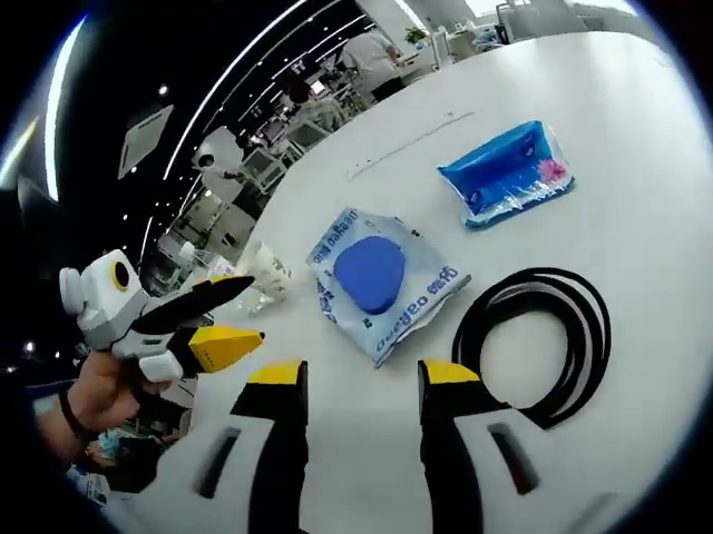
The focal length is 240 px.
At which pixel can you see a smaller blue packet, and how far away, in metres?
[510,172], 0.189 metres

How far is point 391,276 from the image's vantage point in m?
0.226

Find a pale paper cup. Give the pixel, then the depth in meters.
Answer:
[266,269], 0.315 meters

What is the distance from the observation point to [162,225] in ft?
13.635

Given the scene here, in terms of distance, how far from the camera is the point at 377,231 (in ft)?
0.918

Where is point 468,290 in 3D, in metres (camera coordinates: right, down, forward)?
(0.087, 0.023, 0.175)

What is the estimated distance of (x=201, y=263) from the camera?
1.075ft

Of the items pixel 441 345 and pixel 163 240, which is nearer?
pixel 441 345

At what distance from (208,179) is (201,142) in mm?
2630

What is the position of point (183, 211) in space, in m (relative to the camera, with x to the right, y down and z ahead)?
(-4.186, -1.205, 4.339)

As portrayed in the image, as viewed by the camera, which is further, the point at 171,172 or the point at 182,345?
the point at 171,172

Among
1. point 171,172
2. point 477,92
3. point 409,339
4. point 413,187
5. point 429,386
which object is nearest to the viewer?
point 429,386

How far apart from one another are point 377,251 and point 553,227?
0.182m

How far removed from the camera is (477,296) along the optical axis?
167mm

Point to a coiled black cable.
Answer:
[541, 337]

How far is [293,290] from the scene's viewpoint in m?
0.351

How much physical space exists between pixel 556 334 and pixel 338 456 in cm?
19.4

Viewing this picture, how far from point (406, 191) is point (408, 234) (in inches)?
3.87

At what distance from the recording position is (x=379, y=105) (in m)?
0.797

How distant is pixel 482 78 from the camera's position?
1.331 ft
